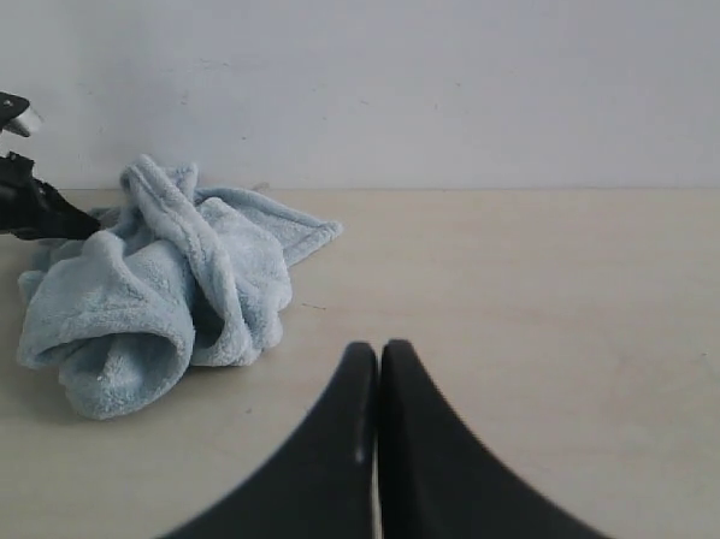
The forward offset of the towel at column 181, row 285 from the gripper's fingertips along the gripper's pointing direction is 10.0 in.
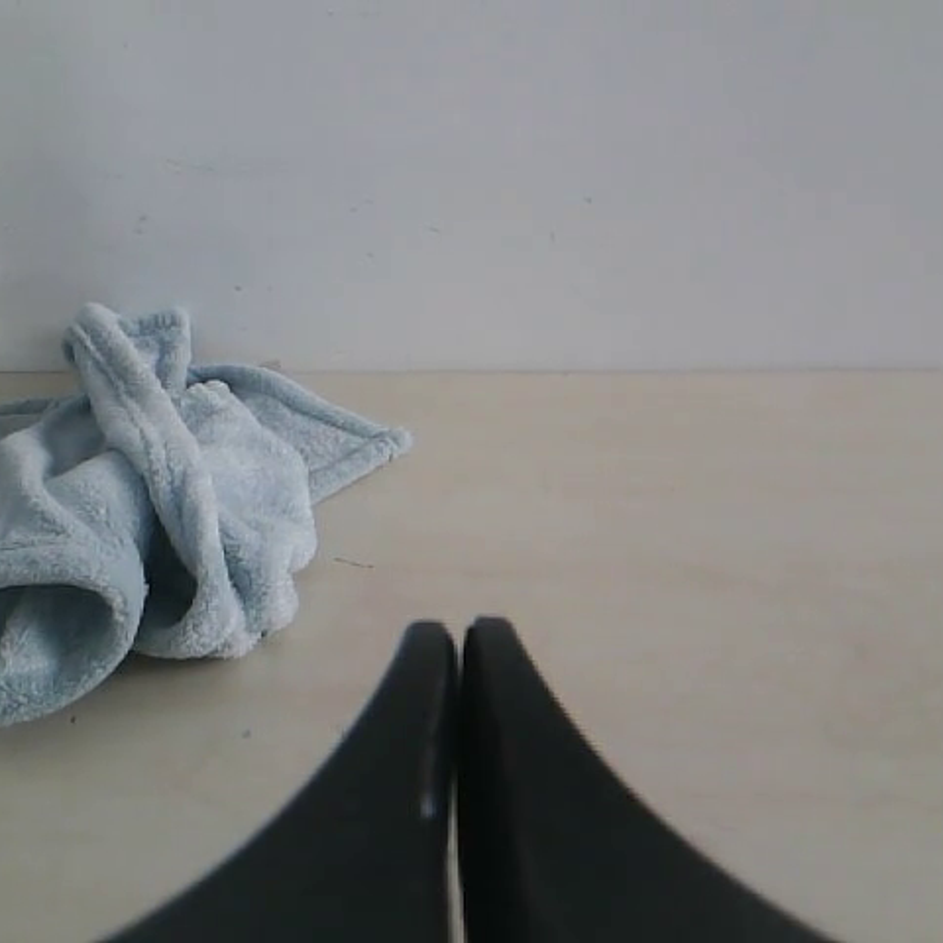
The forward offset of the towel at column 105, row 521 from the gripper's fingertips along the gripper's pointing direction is 9.6 in.
